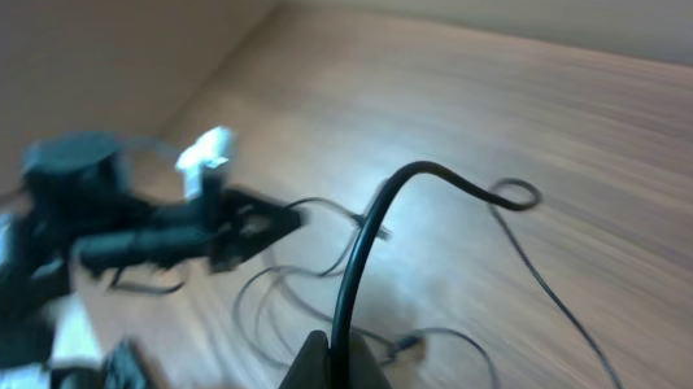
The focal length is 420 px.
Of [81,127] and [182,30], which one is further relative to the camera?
[182,30]

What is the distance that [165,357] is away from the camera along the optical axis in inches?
24.61

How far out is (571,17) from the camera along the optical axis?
1.844 feet

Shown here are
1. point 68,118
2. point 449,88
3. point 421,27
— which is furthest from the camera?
point 68,118

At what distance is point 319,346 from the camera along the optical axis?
8.2 centimetres

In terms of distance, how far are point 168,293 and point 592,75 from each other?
0.71 metres

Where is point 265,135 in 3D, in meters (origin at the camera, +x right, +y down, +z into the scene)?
(-0.152, -0.111, 0.788)

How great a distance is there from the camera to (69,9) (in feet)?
2.52

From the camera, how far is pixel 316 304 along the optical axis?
21.86 inches

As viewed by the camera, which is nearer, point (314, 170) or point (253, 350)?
point (253, 350)

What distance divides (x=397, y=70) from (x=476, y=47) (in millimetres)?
131

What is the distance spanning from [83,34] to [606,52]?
890 mm

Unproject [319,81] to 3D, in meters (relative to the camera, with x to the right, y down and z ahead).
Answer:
(-0.051, -0.215, 0.797)

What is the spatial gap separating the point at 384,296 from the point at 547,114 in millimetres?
312

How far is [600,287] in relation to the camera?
1.378ft

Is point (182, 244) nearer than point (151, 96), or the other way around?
point (182, 244)

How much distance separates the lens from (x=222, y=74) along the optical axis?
0.98 meters

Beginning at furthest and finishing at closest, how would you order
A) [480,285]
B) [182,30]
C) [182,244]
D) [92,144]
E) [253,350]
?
[182,30], [253,350], [480,285], [182,244], [92,144]

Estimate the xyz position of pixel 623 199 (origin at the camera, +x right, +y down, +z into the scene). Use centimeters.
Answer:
(29.6, 0.5, 45.2)

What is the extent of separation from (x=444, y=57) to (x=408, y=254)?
342 millimetres

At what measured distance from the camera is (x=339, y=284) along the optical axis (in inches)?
21.85

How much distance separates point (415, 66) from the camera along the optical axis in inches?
27.50

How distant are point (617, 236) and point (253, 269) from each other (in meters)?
0.47
